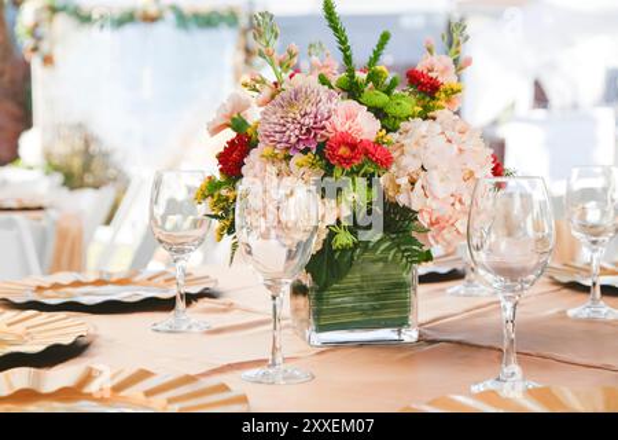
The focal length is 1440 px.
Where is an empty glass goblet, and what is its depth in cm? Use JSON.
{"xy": [510, 255], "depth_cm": 142.8}
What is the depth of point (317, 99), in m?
1.600
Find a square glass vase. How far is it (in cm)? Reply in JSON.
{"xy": [359, 305], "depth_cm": 164.2}
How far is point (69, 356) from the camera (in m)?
1.582
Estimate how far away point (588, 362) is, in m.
1.546
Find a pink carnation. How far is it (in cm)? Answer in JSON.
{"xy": [353, 121], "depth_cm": 159.8}
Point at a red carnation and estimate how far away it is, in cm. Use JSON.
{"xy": [234, 156], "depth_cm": 167.3}
